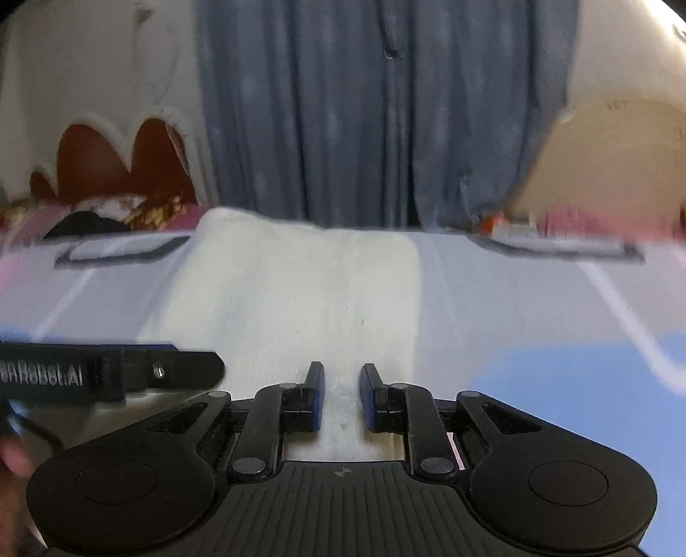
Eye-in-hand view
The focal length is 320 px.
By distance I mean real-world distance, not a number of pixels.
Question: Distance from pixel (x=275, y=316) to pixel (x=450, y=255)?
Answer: My estimate is 175 mm.

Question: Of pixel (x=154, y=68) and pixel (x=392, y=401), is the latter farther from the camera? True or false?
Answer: false

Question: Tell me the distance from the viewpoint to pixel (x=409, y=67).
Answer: It's 861 mm away.

